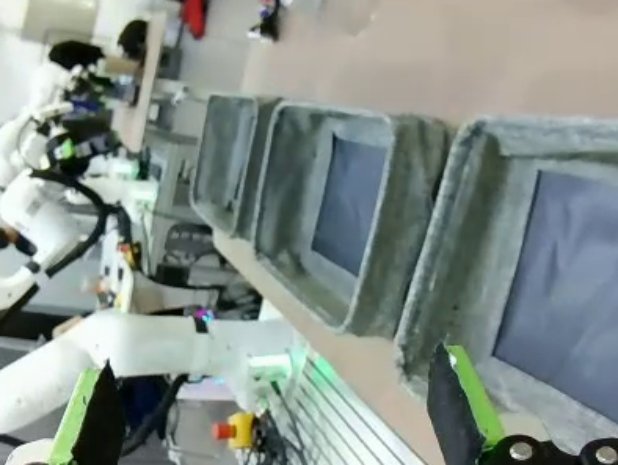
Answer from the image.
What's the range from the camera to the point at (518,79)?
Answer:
479 mm.
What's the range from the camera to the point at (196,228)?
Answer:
2426 mm.
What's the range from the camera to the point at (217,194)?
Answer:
1104 mm.
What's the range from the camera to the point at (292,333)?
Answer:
1119 mm.
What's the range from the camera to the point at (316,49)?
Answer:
864 mm.
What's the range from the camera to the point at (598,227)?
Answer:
383 mm.
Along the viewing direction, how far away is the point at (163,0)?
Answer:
5674 mm.
